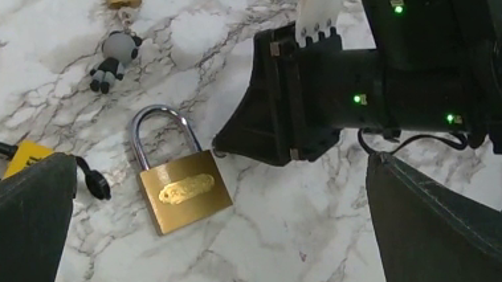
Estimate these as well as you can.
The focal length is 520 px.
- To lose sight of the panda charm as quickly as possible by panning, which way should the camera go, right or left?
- right
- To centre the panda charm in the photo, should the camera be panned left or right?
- left
